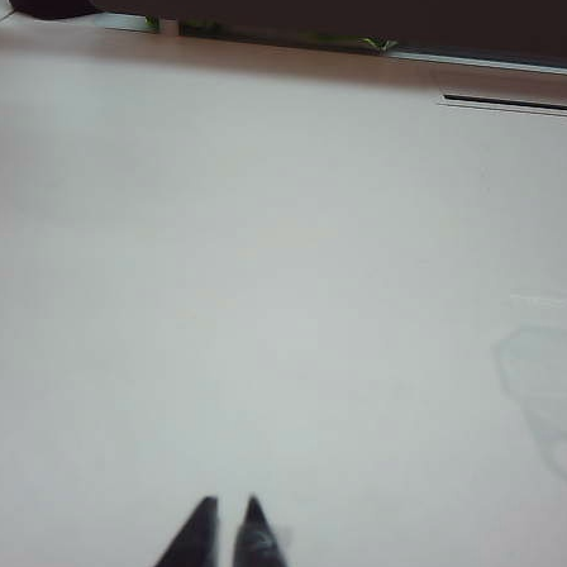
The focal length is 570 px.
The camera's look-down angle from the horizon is 37 deg.
